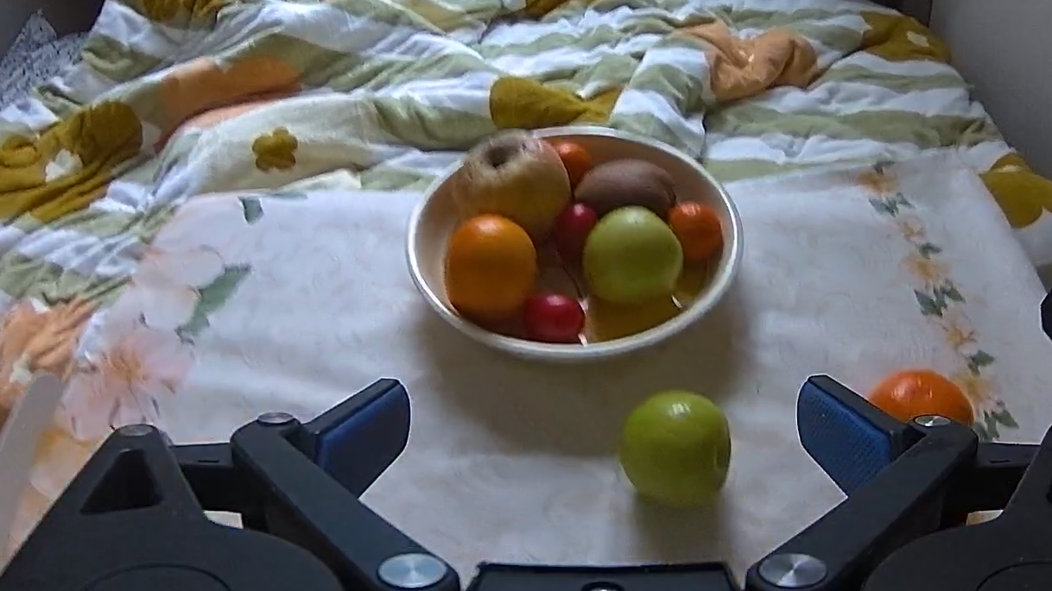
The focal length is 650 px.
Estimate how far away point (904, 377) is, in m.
0.288
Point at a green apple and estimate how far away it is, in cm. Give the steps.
Location: (676, 441)
Edge pixels: (622, 440), (730, 456)
Size in pixels = √((730 - 622)² + (456 - 440)²) = 109 px
Physical size ≈ 4.7 cm
Distance from the camera = focal length × physical size / size in pixels = 650 × 4.7 / 109 = 28.0 cm
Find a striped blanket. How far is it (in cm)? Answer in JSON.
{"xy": [215, 78], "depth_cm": 83.4}
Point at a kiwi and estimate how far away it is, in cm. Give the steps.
Location: (618, 184)
Edge pixels: (577, 186), (675, 189)
Size in pixels = √((675 - 577)² + (189 - 186)²) = 98 px
Physical size ≈ 6.0 cm
Distance from the camera = focal length × physical size / size in pixels = 650 × 6.0 / 98 = 39.8 cm
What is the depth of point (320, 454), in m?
0.102
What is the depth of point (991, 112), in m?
1.076
